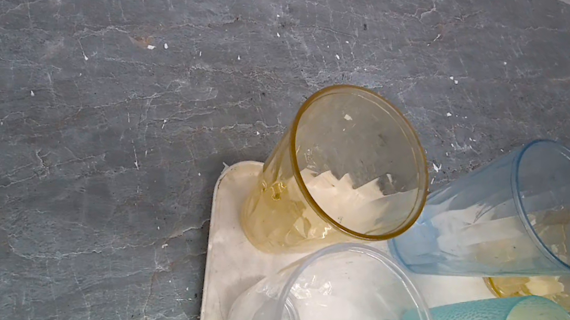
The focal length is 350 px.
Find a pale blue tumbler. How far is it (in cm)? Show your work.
Location: (522, 217)
Edges: (500, 157), (502, 275)
Size in the image = sqrt((502 - 500)^2 + (275 - 157)^2) = 118 px
Physical size: about 7.6 cm
Distance from the camera = focal length * physical size / size in the image = 350 * 7.6 / 118 = 22.5 cm
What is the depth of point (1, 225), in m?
0.257
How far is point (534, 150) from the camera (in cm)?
23.3
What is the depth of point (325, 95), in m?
0.196
